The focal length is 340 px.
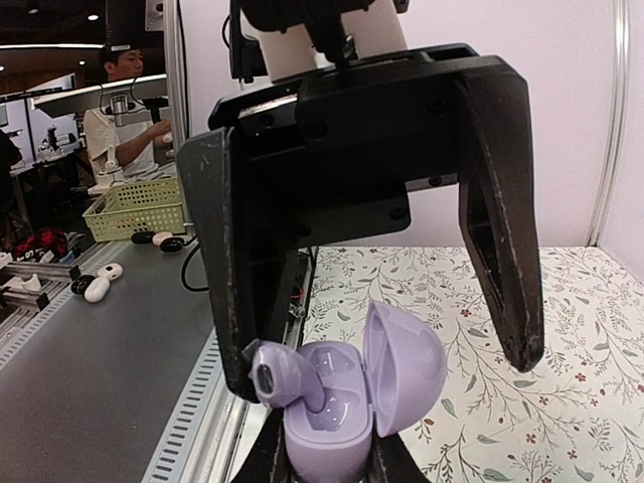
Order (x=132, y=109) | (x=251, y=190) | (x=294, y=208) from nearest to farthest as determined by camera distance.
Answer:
(x=251, y=190) → (x=294, y=208) → (x=132, y=109)

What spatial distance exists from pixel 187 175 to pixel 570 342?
53.9cm

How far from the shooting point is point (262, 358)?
7.2 cm

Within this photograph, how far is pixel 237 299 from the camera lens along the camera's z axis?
8.2cm

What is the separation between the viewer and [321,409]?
74mm

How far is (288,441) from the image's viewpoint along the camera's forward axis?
6.6cm

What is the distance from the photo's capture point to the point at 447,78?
0.088 m

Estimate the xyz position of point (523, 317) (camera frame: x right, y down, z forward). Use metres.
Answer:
(0.044, 0.017, 0.064)

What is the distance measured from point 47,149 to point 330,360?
387.1 centimetres

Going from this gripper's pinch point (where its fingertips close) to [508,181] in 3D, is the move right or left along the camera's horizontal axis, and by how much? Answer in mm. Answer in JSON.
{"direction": "right", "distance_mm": 42}

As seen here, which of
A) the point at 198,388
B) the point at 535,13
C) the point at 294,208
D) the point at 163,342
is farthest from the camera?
the point at 535,13

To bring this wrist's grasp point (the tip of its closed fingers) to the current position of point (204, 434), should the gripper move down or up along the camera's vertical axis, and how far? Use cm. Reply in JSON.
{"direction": "down", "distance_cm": 15.6}

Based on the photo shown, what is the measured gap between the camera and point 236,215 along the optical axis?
0.299ft

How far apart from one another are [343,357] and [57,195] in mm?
3962

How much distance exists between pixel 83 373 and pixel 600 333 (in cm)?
77.6

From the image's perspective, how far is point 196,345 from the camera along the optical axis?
445 mm

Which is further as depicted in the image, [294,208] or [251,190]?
[294,208]

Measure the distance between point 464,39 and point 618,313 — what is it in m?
0.600

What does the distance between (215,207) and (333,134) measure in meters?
0.042

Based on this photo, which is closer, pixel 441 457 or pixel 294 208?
pixel 294 208

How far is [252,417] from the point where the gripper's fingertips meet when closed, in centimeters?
29.5

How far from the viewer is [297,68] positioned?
11.3cm

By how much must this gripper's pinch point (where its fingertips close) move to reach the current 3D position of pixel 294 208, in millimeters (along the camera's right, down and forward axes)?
(-13, -64, 42)

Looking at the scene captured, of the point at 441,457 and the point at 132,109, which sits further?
the point at 132,109

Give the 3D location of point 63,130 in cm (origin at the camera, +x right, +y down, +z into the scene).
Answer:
(-264.5, -111.3, 268.8)

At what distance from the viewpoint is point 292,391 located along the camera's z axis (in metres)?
0.072

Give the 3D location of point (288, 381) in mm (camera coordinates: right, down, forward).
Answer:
(-8, 32, 72)
